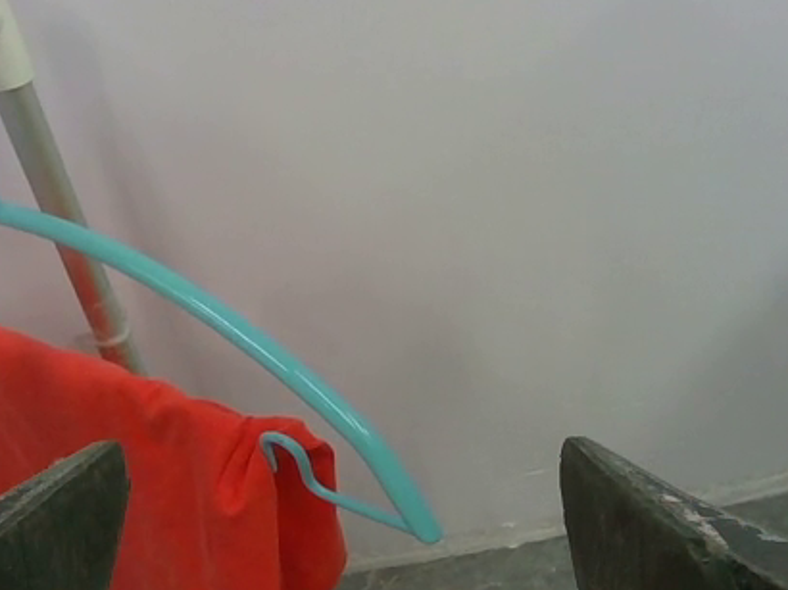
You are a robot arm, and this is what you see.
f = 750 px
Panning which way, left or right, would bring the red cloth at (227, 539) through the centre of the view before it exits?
Left.
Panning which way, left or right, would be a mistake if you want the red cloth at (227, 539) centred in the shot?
Right.
